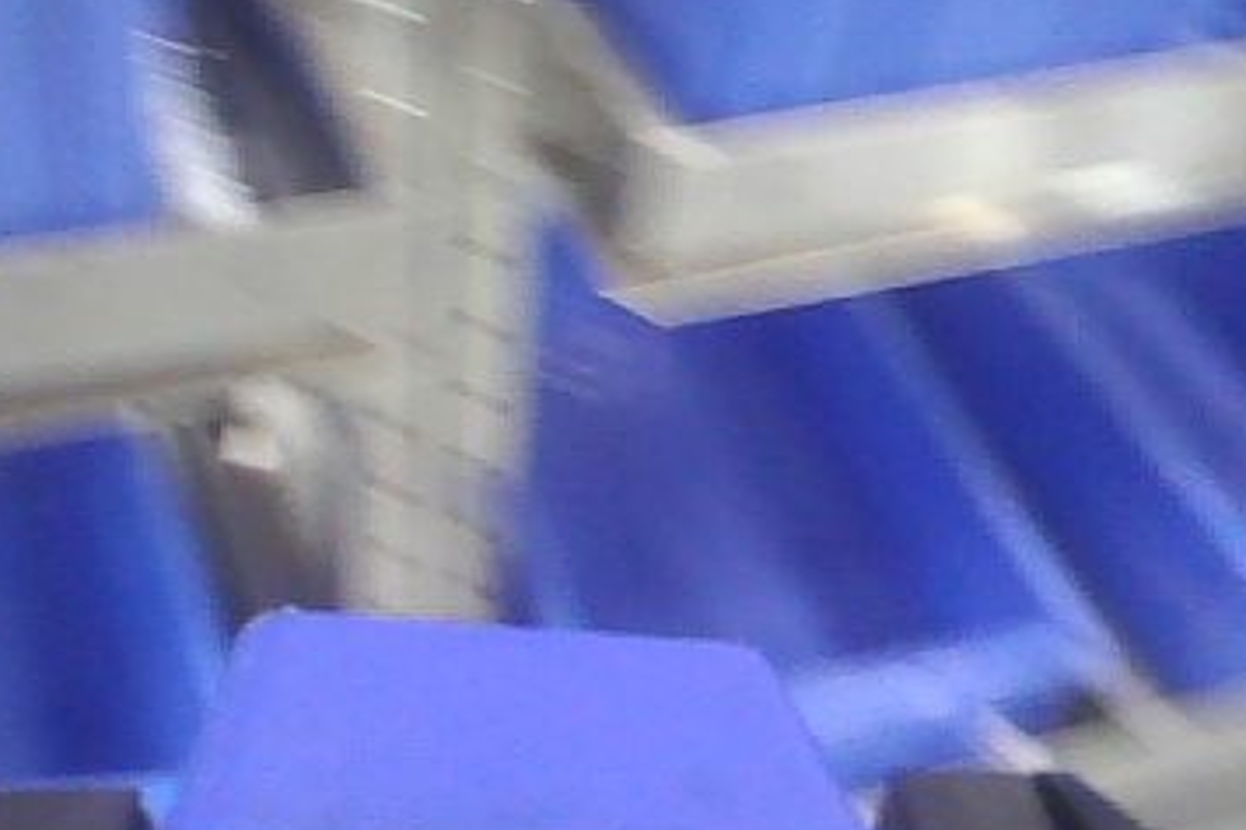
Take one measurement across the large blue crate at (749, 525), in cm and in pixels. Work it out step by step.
Actual span ~ 43.2 cm
Edges: (521, 485), (1062, 580)
Span in the image = sqrt((1062 - 521)**2 + (580 - 485)**2) = 549 px
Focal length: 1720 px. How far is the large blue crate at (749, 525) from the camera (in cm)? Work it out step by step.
Distance = focal length * actual span / span in the image = 1720 * 43.2 / 549 = 135.3 cm
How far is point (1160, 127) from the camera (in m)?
0.958
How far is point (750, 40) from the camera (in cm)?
83.2
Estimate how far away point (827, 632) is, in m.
1.340
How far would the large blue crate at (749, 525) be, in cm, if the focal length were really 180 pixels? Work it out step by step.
Distance = focal length * actual span / span in the image = 180 * 43.2 / 549 = 14.2 cm
